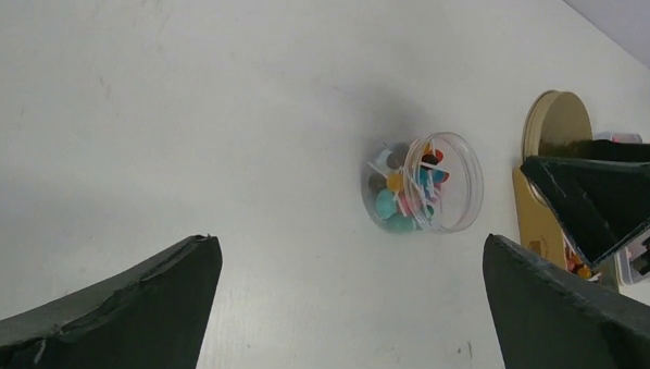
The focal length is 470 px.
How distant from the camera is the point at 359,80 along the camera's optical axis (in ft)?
1.35

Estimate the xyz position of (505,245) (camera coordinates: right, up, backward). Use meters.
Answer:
(0.049, -0.017, -0.126)

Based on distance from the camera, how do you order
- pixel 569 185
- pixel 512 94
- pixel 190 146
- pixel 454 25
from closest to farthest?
pixel 569 185 < pixel 190 146 < pixel 454 25 < pixel 512 94

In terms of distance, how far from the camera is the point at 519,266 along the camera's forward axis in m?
0.11

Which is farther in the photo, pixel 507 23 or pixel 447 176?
pixel 507 23

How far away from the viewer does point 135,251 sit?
29.2cm

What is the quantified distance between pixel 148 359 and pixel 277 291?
0.24m

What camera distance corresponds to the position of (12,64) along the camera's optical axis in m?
0.27

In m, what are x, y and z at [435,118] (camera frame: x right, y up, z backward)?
(0.109, 0.065, -0.460)

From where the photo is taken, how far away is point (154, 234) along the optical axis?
299mm

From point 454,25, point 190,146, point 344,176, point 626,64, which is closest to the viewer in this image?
point 190,146

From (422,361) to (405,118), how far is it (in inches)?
8.68

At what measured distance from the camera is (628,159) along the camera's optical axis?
0.32 m

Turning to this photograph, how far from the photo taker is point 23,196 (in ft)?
0.87

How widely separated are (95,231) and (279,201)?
12.4cm

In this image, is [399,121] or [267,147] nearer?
[267,147]

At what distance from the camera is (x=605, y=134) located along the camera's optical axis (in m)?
0.65

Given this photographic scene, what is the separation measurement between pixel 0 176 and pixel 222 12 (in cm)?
17.7

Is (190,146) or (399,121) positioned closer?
(190,146)

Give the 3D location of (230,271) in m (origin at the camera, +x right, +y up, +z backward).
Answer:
(-0.063, -0.059, -0.324)

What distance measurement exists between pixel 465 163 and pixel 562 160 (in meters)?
0.13

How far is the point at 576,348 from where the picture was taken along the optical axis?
0.272 feet

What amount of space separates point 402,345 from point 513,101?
31.5 centimetres
